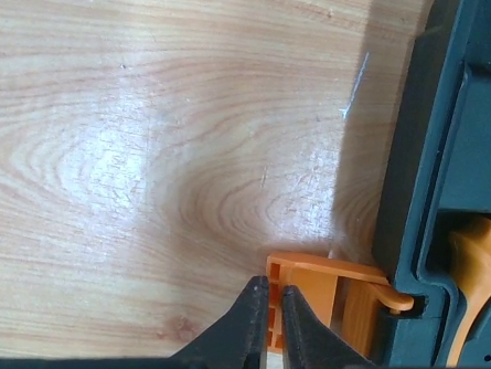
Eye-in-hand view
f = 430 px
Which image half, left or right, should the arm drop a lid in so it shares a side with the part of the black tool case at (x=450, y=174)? Right
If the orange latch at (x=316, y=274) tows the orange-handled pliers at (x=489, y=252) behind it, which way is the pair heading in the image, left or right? Left
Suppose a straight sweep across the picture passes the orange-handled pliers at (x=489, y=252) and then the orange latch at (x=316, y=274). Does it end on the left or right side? Left
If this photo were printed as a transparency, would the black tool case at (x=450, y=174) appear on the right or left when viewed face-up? Right
